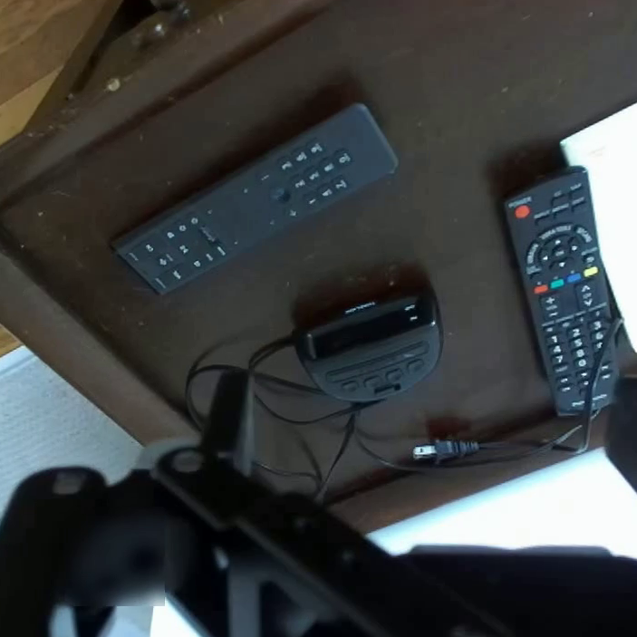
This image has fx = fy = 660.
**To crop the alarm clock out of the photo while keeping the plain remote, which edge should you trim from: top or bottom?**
bottom

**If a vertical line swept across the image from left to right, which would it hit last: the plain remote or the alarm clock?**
the alarm clock

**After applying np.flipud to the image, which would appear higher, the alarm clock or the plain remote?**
the alarm clock

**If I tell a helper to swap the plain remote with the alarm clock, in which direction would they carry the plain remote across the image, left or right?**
right

